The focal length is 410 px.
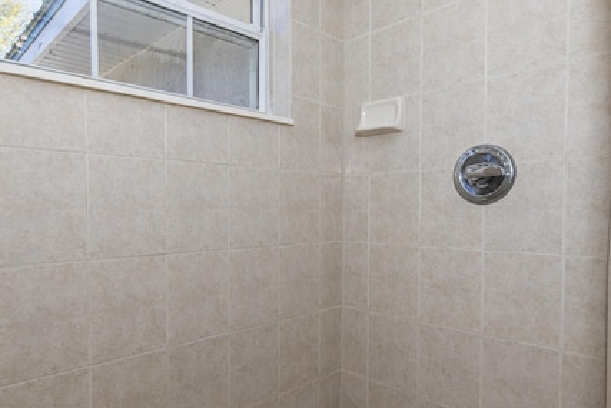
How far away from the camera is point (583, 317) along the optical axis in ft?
3.66

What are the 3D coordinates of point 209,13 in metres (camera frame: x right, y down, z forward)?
(-0.32, -0.63, 1.35)

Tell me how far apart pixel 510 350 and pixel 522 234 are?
344 millimetres

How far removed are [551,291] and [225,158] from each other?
1.01 meters

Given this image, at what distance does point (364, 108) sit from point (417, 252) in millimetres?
564

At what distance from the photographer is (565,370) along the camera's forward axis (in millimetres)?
1145

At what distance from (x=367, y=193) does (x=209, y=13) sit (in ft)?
2.76

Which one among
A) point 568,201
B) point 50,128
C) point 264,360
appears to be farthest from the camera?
point 264,360

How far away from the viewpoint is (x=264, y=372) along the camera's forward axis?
1.41 m

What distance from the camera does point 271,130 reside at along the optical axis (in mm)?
1408

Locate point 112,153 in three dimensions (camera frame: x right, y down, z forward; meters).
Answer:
(-0.50, -0.13, 1.05)

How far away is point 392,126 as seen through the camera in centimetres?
143

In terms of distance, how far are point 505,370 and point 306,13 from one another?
1.35 m

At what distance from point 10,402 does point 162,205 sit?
1.84ft

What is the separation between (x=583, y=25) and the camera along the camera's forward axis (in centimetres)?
109

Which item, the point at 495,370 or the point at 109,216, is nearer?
the point at 109,216

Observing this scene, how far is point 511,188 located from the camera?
1218mm

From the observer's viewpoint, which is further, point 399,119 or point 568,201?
point 399,119

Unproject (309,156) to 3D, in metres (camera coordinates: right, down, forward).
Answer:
(0.01, -0.18, 1.54)

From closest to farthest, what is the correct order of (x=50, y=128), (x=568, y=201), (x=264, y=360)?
1. (x=50, y=128)
2. (x=568, y=201)
3. (x=264, y=360)

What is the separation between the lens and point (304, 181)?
4.99 feet

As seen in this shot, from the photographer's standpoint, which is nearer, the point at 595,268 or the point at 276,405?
the point at 595,268

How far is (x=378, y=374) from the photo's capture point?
5.12 feet
